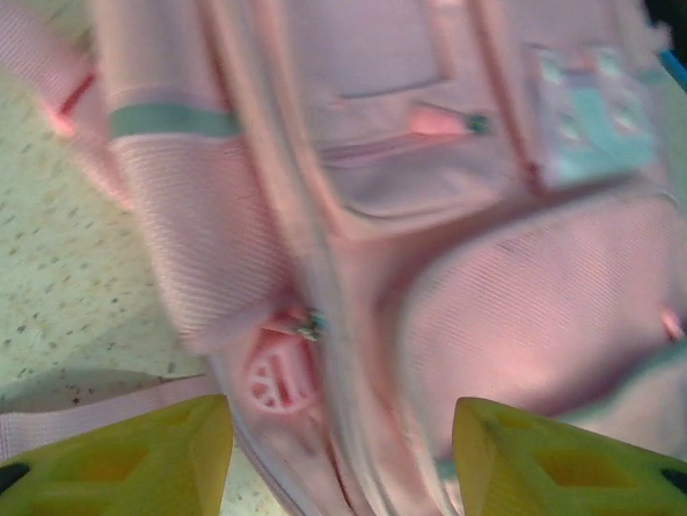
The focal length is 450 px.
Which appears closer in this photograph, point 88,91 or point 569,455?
point 569,455

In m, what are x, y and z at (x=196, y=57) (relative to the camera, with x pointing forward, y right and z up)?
(0.170, -0.056, 0.077)

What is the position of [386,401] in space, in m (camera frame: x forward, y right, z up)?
(0.202, 0.019, -0.064)

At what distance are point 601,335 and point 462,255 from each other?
10.0 cm

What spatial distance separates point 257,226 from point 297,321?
0.143ft

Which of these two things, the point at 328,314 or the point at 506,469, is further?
the point at 328,314

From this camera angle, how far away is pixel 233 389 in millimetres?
191

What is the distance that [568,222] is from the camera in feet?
0.77

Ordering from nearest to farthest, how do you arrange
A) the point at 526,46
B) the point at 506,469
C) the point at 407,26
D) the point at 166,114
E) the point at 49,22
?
the point at 506,469 < the point at 166,114 < the point at 49,22 < the point at 407,26 < the point at 526,46

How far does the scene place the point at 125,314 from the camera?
0.668 feet

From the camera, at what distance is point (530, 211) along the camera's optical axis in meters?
0.23

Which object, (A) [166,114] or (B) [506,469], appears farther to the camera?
(A) [166,114]

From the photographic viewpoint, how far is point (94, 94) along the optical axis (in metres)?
0.20

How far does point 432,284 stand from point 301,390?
7.5 cm

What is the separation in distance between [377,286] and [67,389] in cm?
14.1

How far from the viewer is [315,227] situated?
0.19 meters

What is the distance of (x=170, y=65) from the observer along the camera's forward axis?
16.2 centimetres

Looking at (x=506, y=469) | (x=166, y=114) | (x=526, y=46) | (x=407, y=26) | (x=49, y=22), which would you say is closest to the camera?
(x=506, y=469)

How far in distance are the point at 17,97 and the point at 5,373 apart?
0.11 meters

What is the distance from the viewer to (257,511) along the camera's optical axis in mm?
239

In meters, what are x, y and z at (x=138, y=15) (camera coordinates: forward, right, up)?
(0.157, -0.073, 0.086)

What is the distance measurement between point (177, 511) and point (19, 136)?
0.596ft

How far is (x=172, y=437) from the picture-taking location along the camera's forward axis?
0.07 metres
